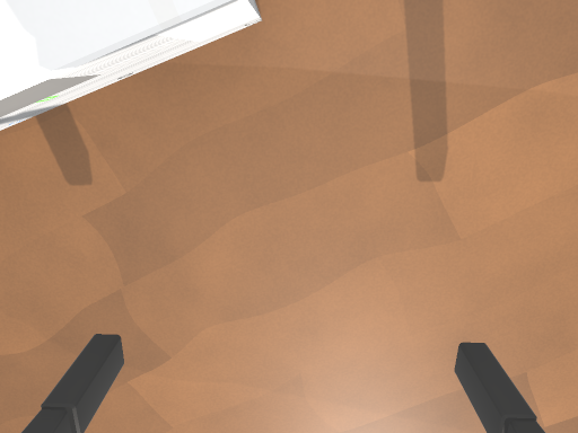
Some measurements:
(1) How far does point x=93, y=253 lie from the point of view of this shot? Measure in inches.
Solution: 5.1 in.
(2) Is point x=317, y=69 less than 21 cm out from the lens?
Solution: Yes.
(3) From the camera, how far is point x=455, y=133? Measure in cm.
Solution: 11.6 cm.
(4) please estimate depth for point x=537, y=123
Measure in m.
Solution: 0.116 m.
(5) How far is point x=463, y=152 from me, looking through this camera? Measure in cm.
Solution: 11.8 cm.
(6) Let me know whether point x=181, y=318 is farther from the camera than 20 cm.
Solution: No.
